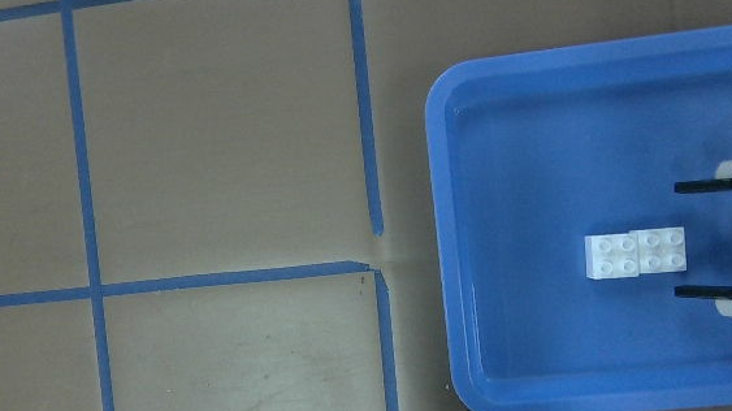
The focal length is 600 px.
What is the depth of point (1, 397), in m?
0.517
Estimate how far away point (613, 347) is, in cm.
45.8
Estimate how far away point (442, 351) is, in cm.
47.3
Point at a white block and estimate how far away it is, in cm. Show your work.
Location: (610, 252)
Edge pixels: (610, 234), (613, 277)
Size in pixels = sqrt((613 - 610)^2 + (277 - 234)^2) = 43 px
Real size ≈ 3.1 cm
Distance from the camera = focal length * real size / size in pixels = 600 * 3.1 / 43 = 43.3 cm
